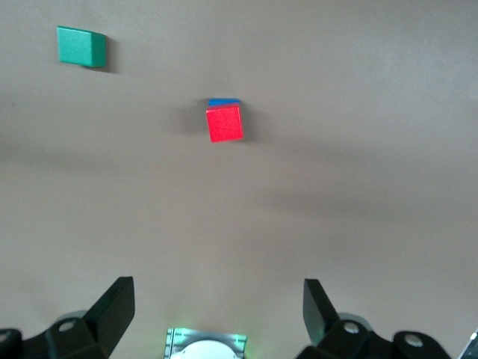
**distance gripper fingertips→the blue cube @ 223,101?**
35.8 cm

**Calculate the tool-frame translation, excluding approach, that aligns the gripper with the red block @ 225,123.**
1.0 cm to the left, 11.4 cm up

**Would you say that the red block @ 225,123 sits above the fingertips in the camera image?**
yes

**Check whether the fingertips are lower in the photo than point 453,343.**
no

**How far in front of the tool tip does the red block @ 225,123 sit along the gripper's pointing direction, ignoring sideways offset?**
28.3 cm

